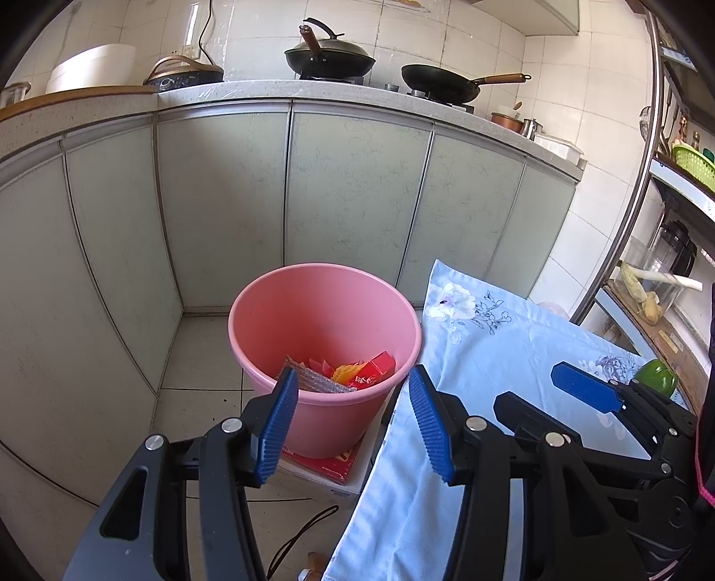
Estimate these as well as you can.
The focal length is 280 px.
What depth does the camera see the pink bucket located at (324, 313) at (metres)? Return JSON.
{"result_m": 0.43}

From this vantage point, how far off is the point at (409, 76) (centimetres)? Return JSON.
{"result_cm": 76}

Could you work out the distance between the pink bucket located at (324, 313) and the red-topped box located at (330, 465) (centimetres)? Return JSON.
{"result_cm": 25}

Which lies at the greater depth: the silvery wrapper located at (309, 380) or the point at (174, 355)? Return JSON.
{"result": "point at (174, 355)"}

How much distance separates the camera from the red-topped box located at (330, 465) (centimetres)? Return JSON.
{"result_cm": 39}

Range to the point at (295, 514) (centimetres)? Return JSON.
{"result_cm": 49}

